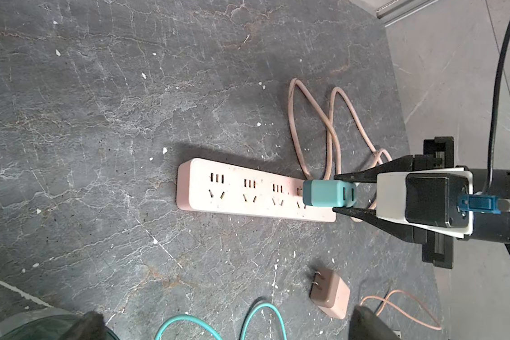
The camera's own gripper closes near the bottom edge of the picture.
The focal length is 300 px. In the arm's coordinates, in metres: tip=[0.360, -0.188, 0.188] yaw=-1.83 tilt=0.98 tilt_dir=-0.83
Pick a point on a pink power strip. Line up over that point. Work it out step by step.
Pink power strip: pixel (217, 188)
Going straight down, the gripper lands at: (81, 289)
Offset right in the picture ≈ 0.101 m
Offset up in the picture ≈ 0.080 m
Picture right, in the arm's axes = (cos(yaw), sin(yaw)) = (cos(-1.83), sin(-1.83)) = (-0.256, -0.967)
Picture up, in the arm's axes = (-sin(yaw), cos(yaw)) = (0.967, -0.256)
Move = offset right × picture right + offset up × picture up = 0.101 × (-0.256, -0.967) + 0.080 × (0.967, -0.256) = (0.052, -0.118) m
Goal = tip + move = (0.360, -0.188) + (0.052, -0.118) = (0.412, -0.306) m
Distance to move = √(0.052² + (-0.118)²) = 0.129 m
Lined up before moving (within 0.02 m)? 0.129 ≥ 0.02, so no
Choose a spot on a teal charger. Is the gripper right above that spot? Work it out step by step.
Teal charger: pixel (325, 193)
Going straight down, the gripper lands at: (81, 289)
Offset right in the picture ≈ 0.213 m
Offset up in the picture ≈ 0.081 m
Picture right, in the arm's axes = (cos(yaw), sin(yaw)) = (cos(-1.83), sin(-1.83)) = (-0.256, -0.967)
Picture up, in the arm's axes = (-sin(yaw), cos(yaw)) = (0.967, -0.256)
Move = offset right × picture right + offset up × picture up = 0.213 × (-0.256, -0.967) + 0.081 × (0.967, -0.256) = (0.024, -0.227) m
Goal = tip + move = (0.360, -0.188) + (0.024, -0.227) = (0.384, -0.415) m
Distance to move = √(0.024² + (-0.227)²) = 0.228 m
Lined up (within 0.02 m)? 0.228 ≥ 0.02, so no
